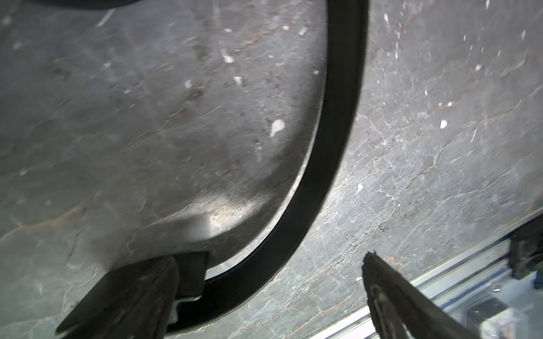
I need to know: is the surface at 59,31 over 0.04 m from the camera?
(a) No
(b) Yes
b
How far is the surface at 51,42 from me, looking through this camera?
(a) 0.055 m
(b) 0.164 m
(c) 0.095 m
c
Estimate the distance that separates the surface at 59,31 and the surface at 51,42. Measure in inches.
0.3 in
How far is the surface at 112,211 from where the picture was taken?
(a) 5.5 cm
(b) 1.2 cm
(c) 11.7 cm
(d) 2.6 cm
c
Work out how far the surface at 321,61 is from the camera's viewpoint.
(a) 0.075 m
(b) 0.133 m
b
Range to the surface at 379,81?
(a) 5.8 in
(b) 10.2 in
a
